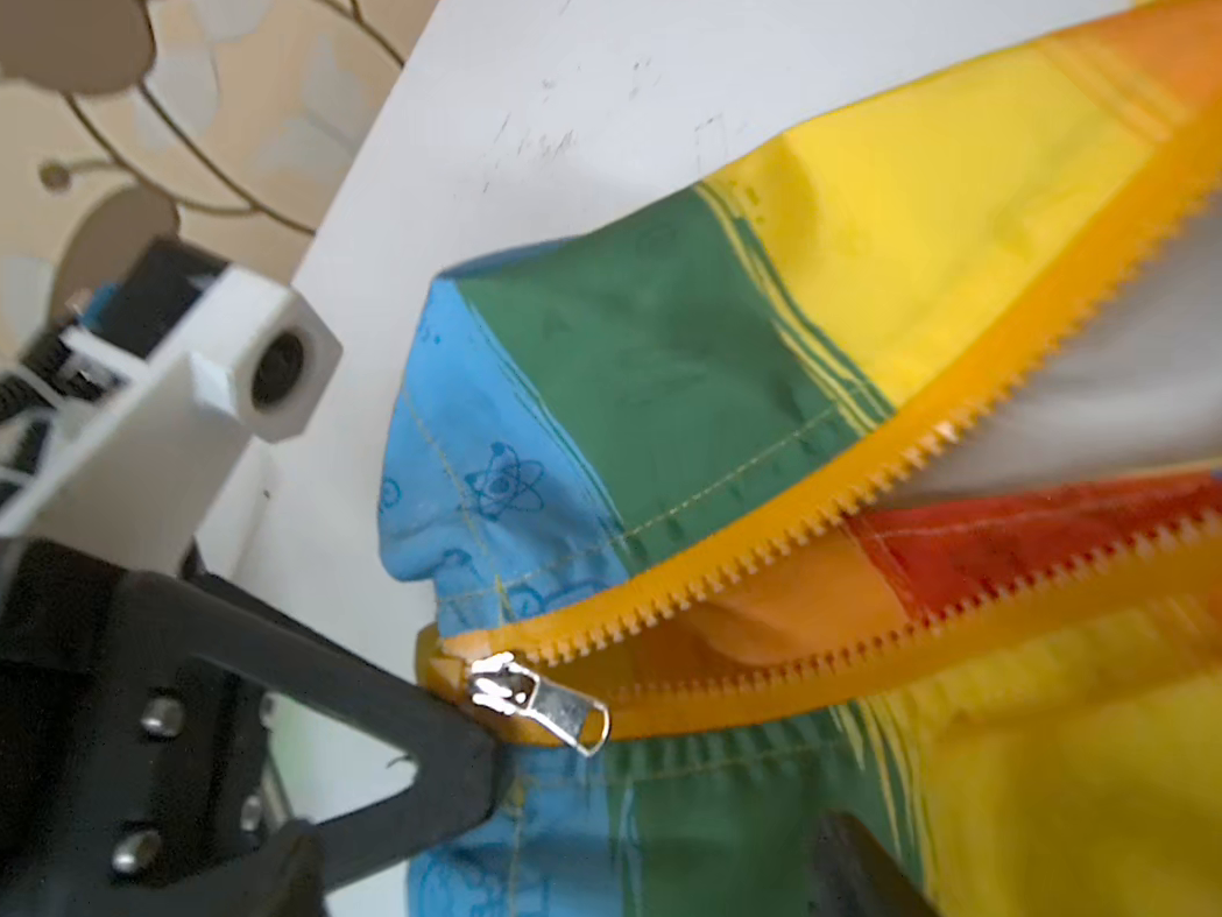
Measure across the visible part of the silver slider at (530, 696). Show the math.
Actual span ~ 3.0 cm
Edges: (468, 667), (608, 734)
Span in the image = sqrt((608 - 468)**2 + (734 - 667)**2) = 155 px
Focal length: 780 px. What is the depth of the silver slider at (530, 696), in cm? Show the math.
Depth = focal length * actual span / span in the image = 780 * 3.0 / 155 = 15.1 cm
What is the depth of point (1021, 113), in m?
0.121
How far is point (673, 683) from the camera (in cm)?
15.8
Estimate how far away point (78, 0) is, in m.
0.465
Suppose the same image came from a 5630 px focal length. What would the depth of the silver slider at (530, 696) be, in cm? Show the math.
Depth = focal length * actual span / span in the image = 5630 * 3.0 / 155 = 109.0 cm
